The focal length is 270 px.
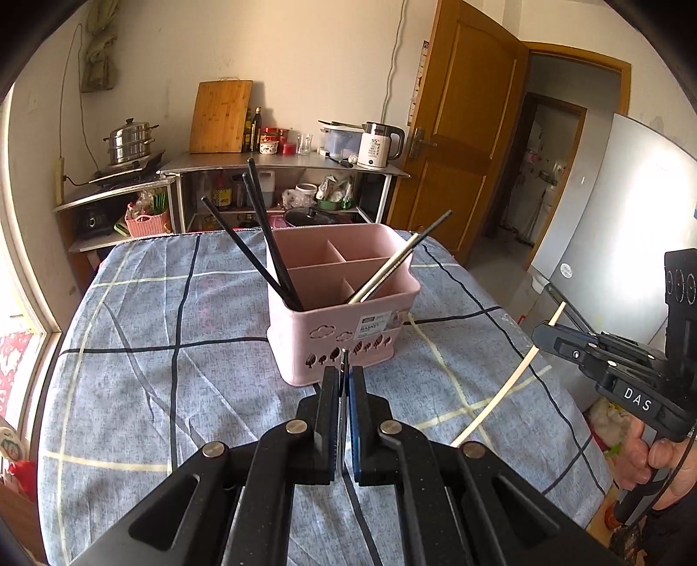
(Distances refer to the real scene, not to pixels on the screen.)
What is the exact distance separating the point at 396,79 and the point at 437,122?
0.46 metres

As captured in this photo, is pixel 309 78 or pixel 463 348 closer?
pixel 463 348

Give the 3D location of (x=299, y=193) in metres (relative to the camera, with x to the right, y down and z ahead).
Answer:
(-0.266, -0.644, 1.440)

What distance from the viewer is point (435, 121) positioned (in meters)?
1.15

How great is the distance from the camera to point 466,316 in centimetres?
43.2

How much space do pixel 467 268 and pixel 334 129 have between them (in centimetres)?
161.3

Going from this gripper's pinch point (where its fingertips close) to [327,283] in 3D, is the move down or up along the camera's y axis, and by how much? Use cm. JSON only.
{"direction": "up", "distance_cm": 5.6}

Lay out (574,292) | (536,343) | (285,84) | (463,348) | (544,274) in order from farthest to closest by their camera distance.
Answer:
(544,274) → (285,84) → (574,292) → (463,348) → (536,343)

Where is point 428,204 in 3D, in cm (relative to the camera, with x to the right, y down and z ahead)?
(50.8, -62.0, 151.6)

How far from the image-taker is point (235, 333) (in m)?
0.32

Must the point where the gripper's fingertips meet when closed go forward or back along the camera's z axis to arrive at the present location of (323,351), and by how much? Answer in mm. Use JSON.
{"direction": "forward", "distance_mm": 139}

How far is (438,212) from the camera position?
1584mm

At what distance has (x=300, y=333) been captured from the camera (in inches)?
9.37

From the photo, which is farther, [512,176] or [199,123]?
[512,176]

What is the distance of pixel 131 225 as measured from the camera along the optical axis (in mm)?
913

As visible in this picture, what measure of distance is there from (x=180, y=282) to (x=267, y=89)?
1373 millimetres

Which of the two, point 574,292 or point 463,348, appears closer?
point 463,348

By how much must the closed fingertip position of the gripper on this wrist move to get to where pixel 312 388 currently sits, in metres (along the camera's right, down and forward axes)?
(-0.036, 0.058, 0.156)

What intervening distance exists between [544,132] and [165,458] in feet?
13.63

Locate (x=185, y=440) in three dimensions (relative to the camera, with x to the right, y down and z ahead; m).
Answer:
(-0.157, 0.133, 0.204)

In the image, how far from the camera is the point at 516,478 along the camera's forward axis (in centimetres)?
5.0

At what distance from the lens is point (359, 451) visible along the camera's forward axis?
0.07m

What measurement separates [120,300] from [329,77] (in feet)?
5.11

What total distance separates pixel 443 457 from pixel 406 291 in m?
0.24

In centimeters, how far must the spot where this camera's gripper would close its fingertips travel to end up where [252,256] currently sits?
11.1

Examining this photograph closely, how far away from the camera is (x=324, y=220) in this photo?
4.525ft

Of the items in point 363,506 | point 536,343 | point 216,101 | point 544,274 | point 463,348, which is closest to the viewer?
point 536,343
